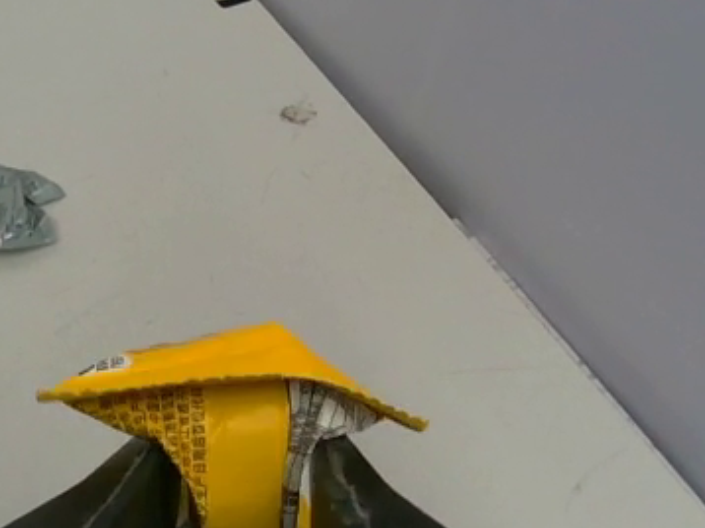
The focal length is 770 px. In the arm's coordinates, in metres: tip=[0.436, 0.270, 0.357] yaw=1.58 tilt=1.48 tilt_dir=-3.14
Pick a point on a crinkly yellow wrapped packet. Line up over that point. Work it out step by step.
Crinkly yellow wrapped packet: at (233, 385)
Where the gripper would land: (243, 438)
Gap right in the picture ≈ -0.004 m
Gap up in the picture ≈ -0.005 m (measured parallel to the ground, though from here the point appears above the landing spot)
Picture right, in the arm's axes = (cos(yaw), sin(yaw)) = (cos(1.58), sin(1.58)) = (-0.009, 1.000)
Picture up, in the arm's axes = (-sin(yaw), cos(yaw)) = (-1.000, -0.009)
Move = gap right × picture right + gap up × picture up = -0.004 × (-0.009, 1.000) + (-0.005) × (-1.000, -0.009) = (0.005, -0.004) m
Target = tip + move = (0.436, 0.270) + (0.005, -0.004) = (0.441, 0.266) m
Distance to move = √(0.005² + (-0.004)²) = 0.006 m
Already lined up (within 0.02 m)? 0.006 < 0.02, so yes
